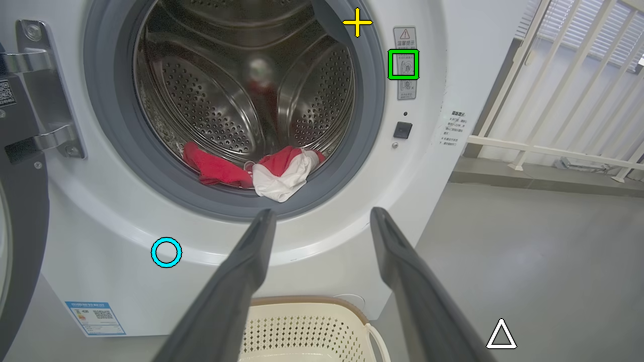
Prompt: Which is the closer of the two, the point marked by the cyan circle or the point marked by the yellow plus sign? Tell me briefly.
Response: The point marked by the yellow plus sign is closest.

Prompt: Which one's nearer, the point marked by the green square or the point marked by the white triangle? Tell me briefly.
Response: The point marked by the green square sits closer.

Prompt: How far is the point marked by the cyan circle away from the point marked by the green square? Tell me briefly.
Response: They're about 15.7 inches apart.

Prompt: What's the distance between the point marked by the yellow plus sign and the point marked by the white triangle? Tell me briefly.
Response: My estimate is 29.7 inches.

